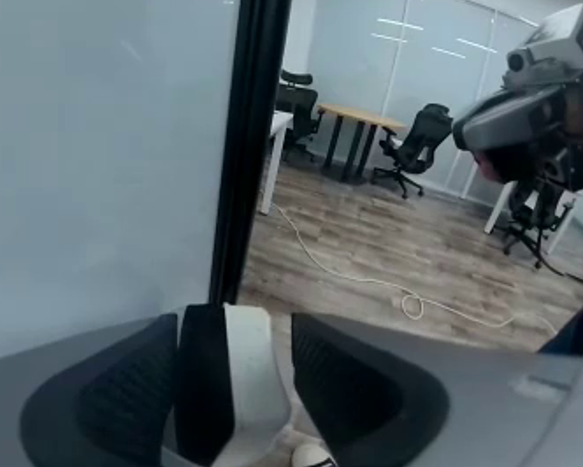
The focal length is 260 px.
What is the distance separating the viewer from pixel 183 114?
0.086 m

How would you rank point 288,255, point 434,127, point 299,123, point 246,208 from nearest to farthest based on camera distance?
point 246,208
point 288,255
point 434,127
point 299,123

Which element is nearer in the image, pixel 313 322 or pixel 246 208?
pixel 313 322

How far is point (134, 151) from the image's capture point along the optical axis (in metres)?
0.068

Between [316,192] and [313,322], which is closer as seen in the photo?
[313,322]

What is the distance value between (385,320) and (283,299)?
0.579 metres

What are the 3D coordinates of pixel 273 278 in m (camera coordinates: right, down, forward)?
(-0.100, 0.256, 1.524)

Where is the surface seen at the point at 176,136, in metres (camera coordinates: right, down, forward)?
(-0.042, -0.036, 0.087)

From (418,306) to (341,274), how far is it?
0.522 meters

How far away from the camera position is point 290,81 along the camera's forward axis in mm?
2587

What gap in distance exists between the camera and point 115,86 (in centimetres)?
5.1

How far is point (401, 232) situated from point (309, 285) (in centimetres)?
119.1

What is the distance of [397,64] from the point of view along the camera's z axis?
2844 millimetres

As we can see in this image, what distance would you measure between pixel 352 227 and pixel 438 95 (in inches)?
89.52

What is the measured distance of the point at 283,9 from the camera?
11.2 cm

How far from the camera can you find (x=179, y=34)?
6.5 centimetres

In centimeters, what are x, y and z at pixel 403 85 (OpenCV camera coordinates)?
(146.5, -177.1, 297.1)

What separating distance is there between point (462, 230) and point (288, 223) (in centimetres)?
192.5

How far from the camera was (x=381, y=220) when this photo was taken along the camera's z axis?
243.2 cm

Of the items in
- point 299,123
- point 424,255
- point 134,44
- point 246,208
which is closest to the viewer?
point 134,44

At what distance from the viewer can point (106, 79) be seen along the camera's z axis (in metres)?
0.047

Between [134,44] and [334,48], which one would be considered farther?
[334,48]
